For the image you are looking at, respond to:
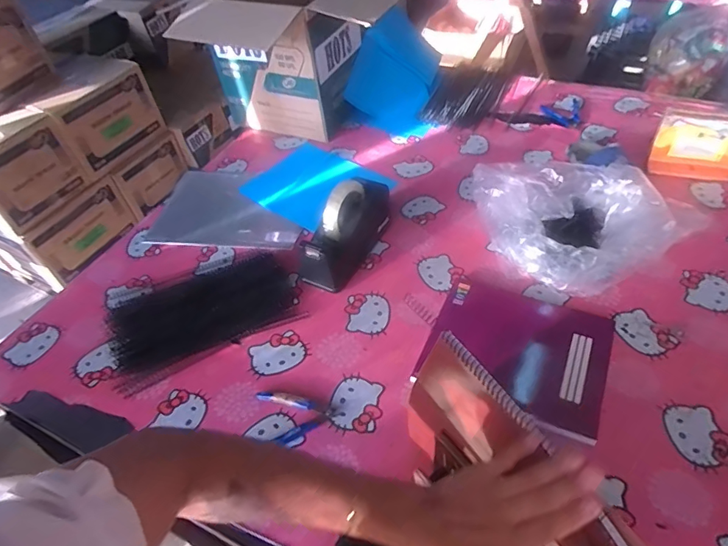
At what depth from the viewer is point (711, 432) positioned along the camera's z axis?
1.965 feet

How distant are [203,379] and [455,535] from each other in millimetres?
458

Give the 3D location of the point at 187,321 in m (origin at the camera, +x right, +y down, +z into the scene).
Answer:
(-0.282, 0.077, 0.772)

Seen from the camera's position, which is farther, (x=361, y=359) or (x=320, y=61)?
(x=320, y=61)

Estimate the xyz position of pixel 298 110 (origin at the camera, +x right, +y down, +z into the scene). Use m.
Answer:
(-0.153, -0.379, 1.119)

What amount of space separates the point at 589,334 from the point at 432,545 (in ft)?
1.396

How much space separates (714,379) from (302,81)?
0.946 metres

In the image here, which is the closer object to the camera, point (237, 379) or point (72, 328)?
point (237, 379)

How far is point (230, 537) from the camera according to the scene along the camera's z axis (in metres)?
0.556

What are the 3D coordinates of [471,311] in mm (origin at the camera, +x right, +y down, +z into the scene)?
(171, 61, 755)

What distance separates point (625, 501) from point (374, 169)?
78.7 centimetres

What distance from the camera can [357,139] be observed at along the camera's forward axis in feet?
3.777

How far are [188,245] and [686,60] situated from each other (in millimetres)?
2194

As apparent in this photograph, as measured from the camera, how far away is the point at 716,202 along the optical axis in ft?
2.903

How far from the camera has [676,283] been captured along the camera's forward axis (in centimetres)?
76.3

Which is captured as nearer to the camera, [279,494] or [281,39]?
[279,494]

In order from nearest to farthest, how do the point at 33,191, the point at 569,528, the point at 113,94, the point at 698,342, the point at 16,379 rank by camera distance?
the point at 569,528 < the point at 698,342 < the point at 16,379 < the point at 33,191 < the point at 113,94

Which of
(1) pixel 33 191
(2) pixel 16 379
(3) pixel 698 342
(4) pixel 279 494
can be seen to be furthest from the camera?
(1) pixel 33 191

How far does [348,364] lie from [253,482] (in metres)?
0.325

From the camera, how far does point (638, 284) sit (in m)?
0.762

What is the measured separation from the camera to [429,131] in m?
1.140

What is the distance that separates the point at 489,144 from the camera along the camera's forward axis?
1.093 m

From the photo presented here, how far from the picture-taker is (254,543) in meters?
0.561
